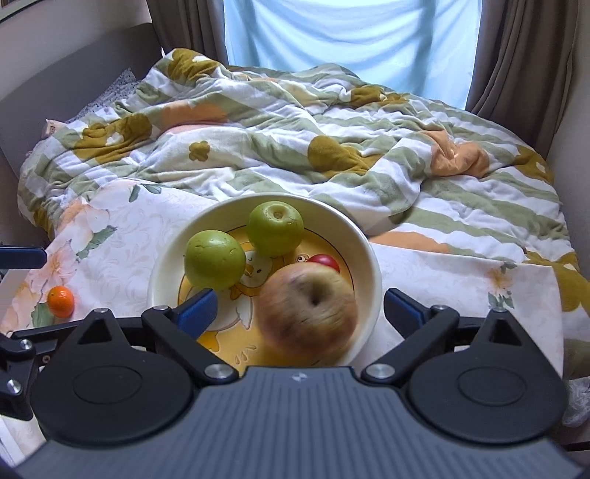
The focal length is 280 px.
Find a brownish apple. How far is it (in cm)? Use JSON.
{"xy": [308, 310], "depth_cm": 16.4}
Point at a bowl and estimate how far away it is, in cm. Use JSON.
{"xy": [232, 336], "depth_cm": 20.8}
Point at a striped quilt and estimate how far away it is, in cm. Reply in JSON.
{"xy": [427, 175], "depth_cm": 61.8}
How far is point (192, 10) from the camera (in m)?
0.991
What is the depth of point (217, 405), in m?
0.045
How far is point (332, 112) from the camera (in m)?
0.868
